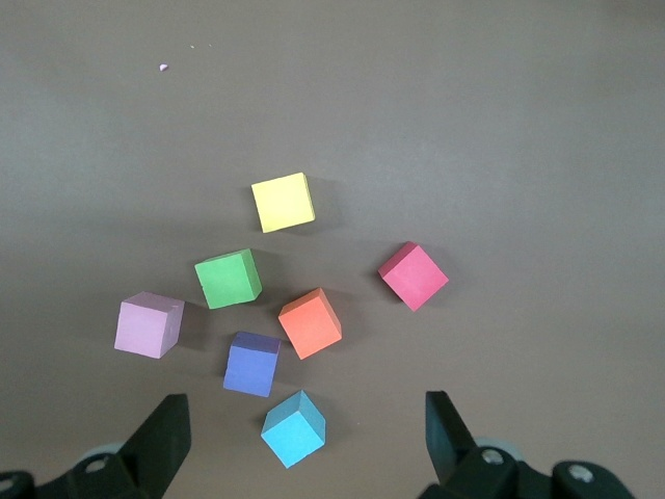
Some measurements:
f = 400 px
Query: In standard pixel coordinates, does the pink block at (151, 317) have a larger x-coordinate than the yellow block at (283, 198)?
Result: No.
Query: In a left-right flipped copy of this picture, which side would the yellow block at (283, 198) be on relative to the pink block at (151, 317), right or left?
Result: Left.
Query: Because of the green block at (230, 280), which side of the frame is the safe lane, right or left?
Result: Right.
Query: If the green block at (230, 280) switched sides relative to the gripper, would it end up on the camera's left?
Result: No.
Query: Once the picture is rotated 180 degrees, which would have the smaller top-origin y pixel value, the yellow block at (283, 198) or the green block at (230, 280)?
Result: The green block.
